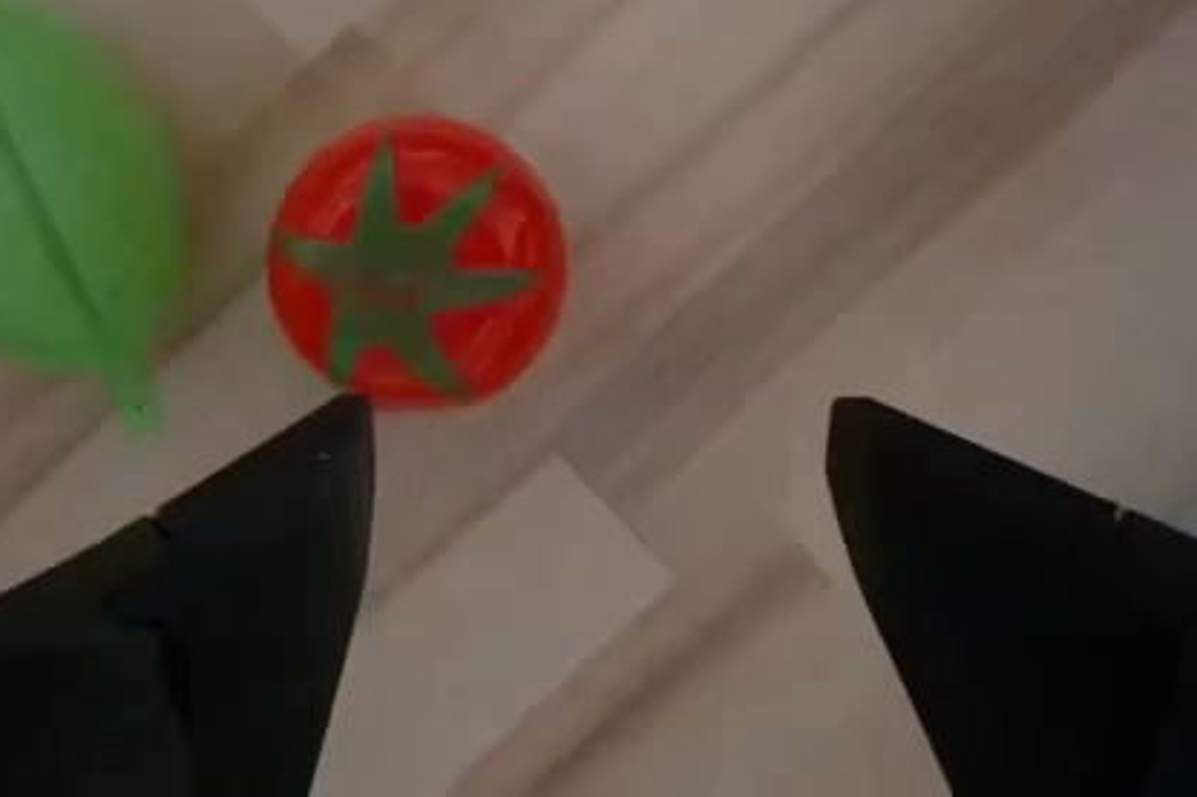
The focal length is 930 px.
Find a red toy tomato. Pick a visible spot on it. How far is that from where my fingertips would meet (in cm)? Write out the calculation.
Where the fingertips would meet: at (607, 450), depth ≈ 11.0 cm
Red toy tomato: at (415, 263), depth ≈ 15.4 cm
Ahead = object depth − fingertip depth = 15.4 − 11.0 = 4.4 cm
Right of the fingertips ≈ -2.7 cm
Down from the fingertips ≈ -2.3 cm
Straight-line distance = √(ahead² + right² + down²) = √(4.4² + (-2.7)² + (-2.3)²) = 5.7 cm
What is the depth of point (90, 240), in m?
0.155
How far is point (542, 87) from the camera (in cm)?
19.8
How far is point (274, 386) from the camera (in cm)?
20.1
